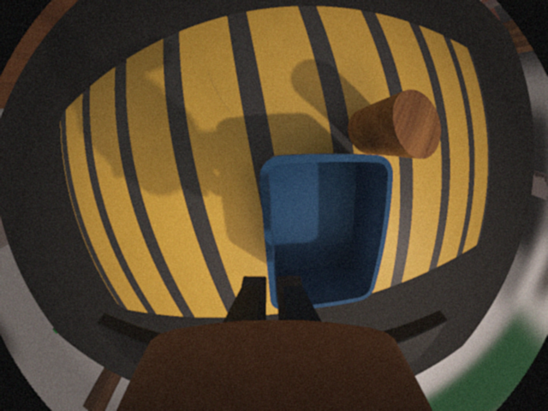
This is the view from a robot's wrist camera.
**I need to know if the cylinder at <397, 127> is closer than 0.029 m to the camera. True or false?**
False.

**the depth at the tray at <326, 223>? Tell me briefly.**
Estimated at 0.131 m.

**the point at <142, 55> further than 0.04 m from cam
True or false?**
True.

**I need to know which is nearer the camera, the point at <483, 216> or the point at <218, 87>. Answer in a sentence.**
The point at <218, 87> is in front.

**camera to the point at <257, 122> distance pls
Answer in a sentence.**
Its depth is about 0.115 m.

**The point at <80, 248> vs the point at <214, 44>: is the first one nearer the camera? True or false?**
False.

**In this picture, how far from the camera is the point at <70, 242>? Tell me briefly.**
About 0.144 m from the camera.

